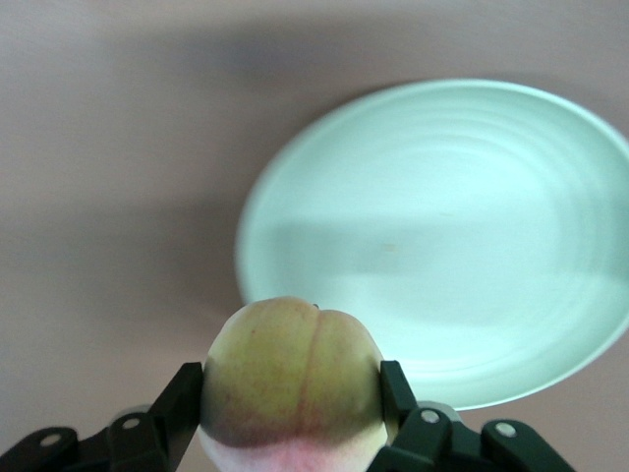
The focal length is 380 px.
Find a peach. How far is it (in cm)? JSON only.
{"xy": [291, 402], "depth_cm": 12.2}
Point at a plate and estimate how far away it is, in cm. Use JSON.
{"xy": [448, 211], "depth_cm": 21.0}
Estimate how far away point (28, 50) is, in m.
0.199
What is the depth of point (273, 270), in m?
0.239
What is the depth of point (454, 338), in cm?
25.4
